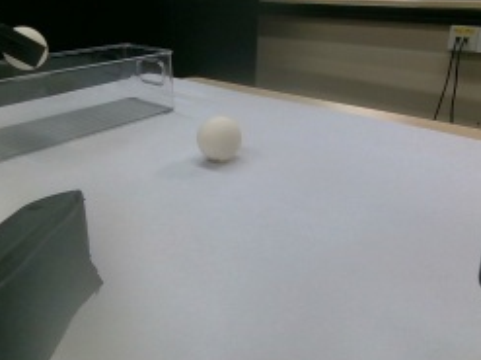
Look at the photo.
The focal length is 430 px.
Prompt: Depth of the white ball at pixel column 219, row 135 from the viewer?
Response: Looks like 359 millimetres.

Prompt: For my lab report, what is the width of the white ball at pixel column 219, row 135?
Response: 37 millimetres, roughly.

